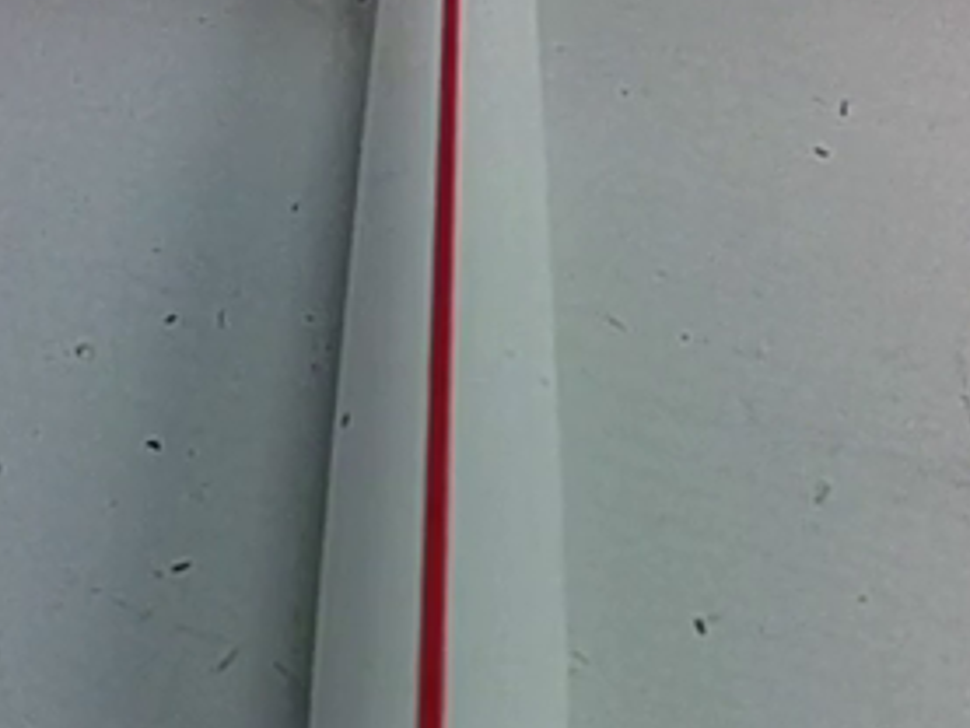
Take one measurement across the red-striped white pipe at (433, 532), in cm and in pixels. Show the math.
Real size ~ 2.5 cm
Endpoints: (329, 528), (559, 538)
Apparent size = sqrt((559 - 329)**2 + (538 - 528)**2) = 230 px
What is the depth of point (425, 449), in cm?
13.1
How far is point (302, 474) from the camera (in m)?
0.139
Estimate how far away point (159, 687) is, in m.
0.125
